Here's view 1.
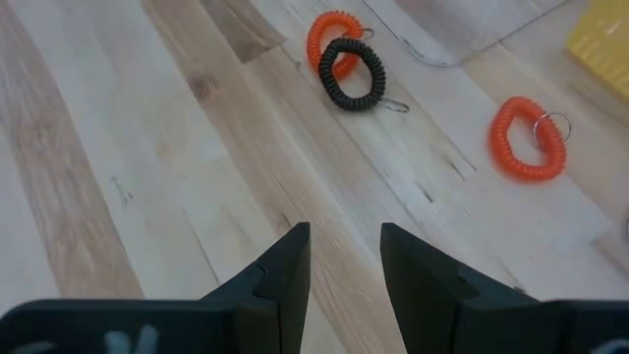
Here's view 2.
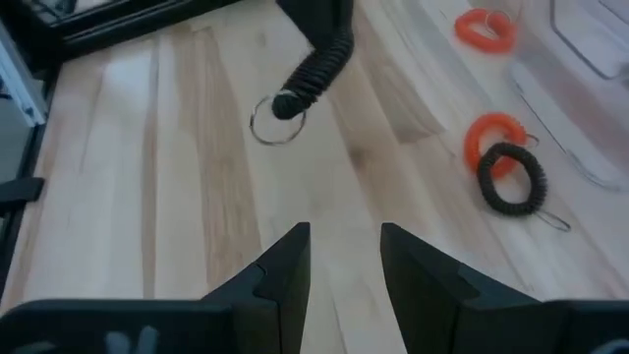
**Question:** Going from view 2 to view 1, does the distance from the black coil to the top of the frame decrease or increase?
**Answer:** Decrease

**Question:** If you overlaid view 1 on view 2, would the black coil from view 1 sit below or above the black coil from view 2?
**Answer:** Above

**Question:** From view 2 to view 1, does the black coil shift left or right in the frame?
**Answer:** Left

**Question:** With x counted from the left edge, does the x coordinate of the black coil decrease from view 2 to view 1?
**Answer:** Yes

